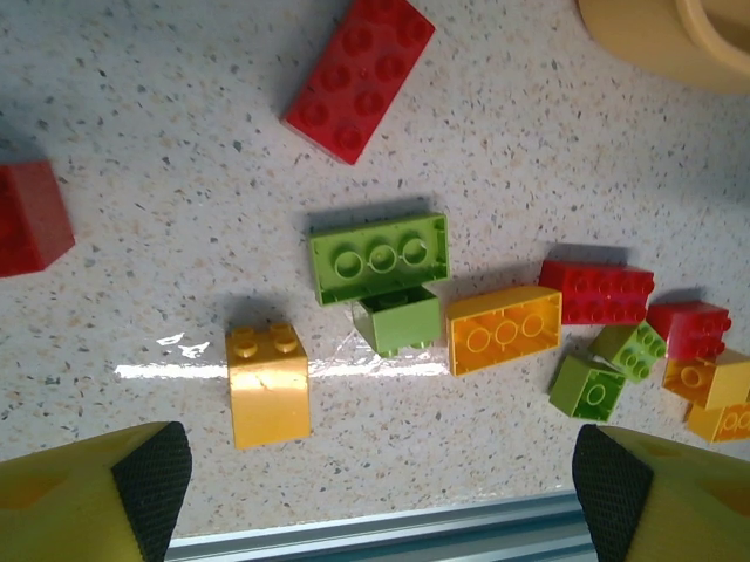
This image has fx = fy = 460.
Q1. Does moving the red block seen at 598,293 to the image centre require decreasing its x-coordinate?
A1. Yes

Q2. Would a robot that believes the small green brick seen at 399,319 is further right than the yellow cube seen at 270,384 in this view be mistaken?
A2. No

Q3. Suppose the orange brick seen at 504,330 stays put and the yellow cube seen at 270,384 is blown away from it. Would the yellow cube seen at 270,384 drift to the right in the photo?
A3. No

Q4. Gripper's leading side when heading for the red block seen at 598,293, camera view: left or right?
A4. Right

